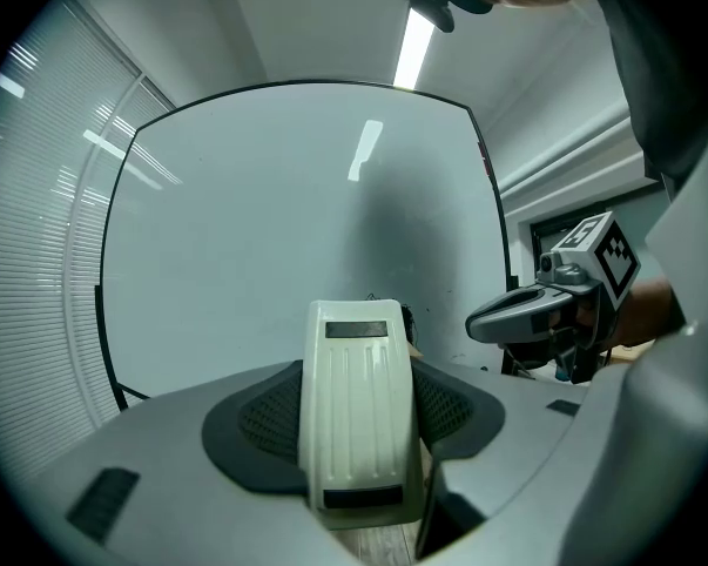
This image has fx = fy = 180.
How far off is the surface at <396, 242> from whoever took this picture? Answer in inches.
14 in
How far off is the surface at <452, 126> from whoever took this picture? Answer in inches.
15 in
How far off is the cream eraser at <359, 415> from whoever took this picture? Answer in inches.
3 in
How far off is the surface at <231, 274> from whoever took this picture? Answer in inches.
12 in
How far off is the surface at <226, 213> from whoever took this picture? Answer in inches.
12 in
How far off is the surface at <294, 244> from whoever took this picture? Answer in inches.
13 in
